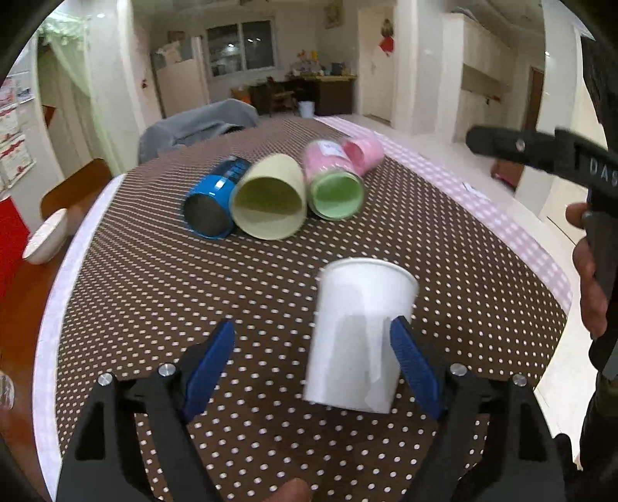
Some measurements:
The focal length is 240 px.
A string stretched from the dotted brown cloth located at (155, 278) to the spot at (457, 318) would measure 32.0 cm.
For the smooth white paper cup located at (359, 340) versus the dotted brown cloth located at (155, 278), the deeper object is the dotted brown cloth.
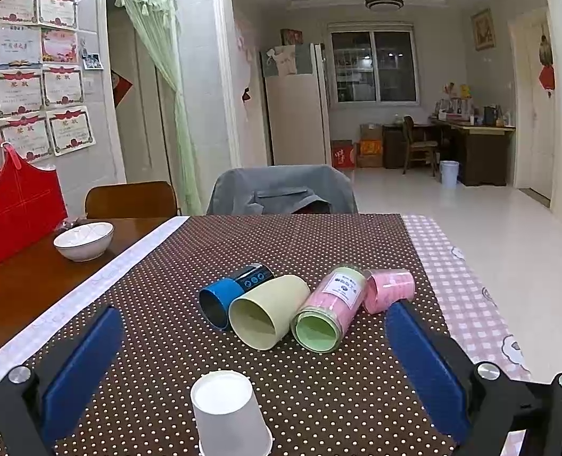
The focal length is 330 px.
A string stretched from the dotted brown tablecloth located at (332, 442) to the white paper cup located at (232, 421) would measure 11.6 cm.
For the dotted brown tablecloth located at (332, 442) versus the spot at (176, 28), the deeper object is the spot at (176, 28).
